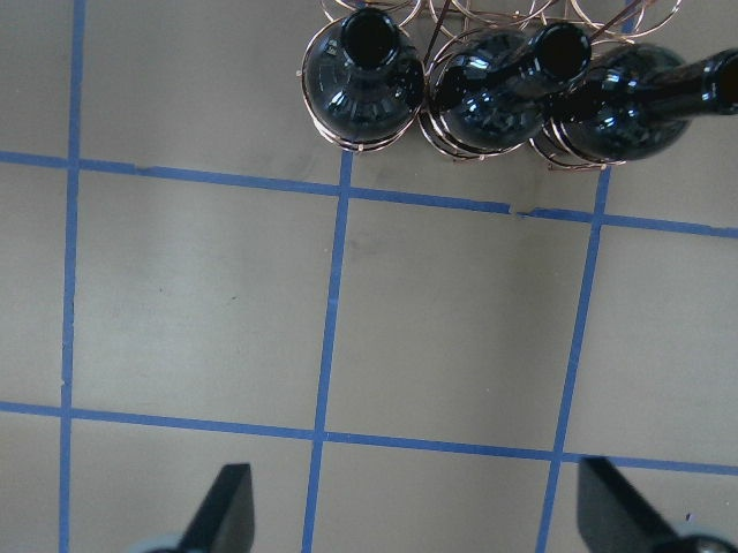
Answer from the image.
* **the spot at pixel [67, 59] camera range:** 46.7 centimeters
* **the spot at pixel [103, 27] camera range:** 46.3 centimeters
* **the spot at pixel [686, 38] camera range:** 47.8 centimeters
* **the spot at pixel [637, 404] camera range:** 52.9 centimeters
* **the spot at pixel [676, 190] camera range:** 49.8 centimeters
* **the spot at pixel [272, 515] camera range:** 53.8 centimeters
